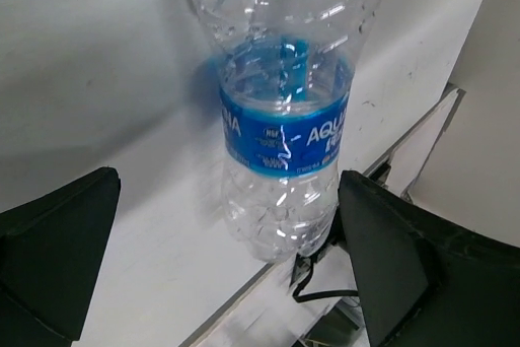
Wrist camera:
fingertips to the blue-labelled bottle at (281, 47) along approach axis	5.0 cm
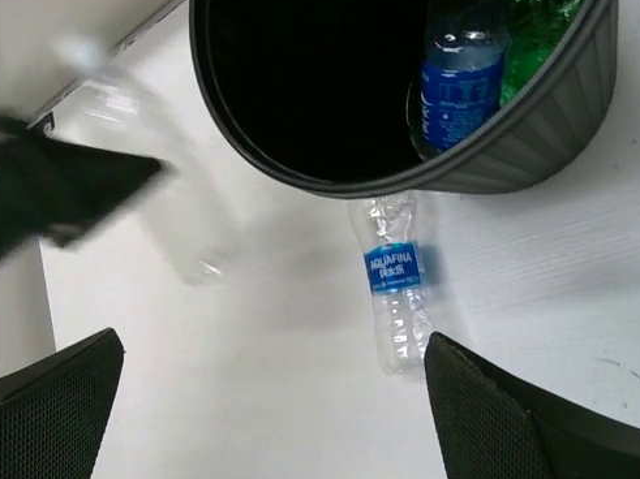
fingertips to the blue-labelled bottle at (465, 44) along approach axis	28.5 cm
